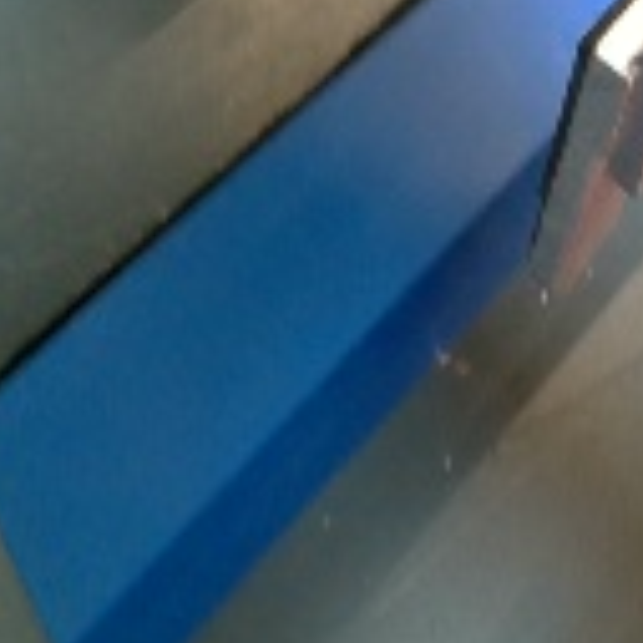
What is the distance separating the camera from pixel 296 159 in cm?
15.6

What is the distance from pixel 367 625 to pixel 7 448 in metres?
0.072

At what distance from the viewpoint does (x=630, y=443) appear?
17.0cm

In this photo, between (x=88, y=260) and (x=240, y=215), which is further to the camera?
(x=88, y=260)

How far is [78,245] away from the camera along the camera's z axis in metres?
0.179

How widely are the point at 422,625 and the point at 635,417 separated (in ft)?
0.189

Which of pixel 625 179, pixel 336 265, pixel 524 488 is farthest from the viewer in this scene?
pixel 524 488

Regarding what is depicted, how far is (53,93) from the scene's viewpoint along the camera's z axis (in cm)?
17.3

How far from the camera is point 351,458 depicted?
17.3 centimetres

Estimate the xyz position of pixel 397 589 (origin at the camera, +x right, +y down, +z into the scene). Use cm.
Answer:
(1.5, 4.0, 16.2)

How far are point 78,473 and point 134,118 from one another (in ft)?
0.234

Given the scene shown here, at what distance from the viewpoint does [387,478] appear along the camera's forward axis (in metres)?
0.171

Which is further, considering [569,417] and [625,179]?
[569,417]

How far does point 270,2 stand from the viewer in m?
0.193

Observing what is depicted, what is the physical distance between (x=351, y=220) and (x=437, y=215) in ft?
0.054

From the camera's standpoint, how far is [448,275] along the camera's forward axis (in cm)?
15.6

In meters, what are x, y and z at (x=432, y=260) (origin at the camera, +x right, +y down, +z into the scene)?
(0.021, -0.009, 0.147)

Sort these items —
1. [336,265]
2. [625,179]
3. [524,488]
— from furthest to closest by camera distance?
[524,488], [336,265], [625,179]

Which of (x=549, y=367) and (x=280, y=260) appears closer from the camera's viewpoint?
(x=280, y=260)

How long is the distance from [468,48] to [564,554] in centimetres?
8.1

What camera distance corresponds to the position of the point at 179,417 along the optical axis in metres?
0.138

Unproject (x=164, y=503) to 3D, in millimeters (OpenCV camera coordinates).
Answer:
(-25, 22, 132)

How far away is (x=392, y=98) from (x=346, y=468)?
5.9cm
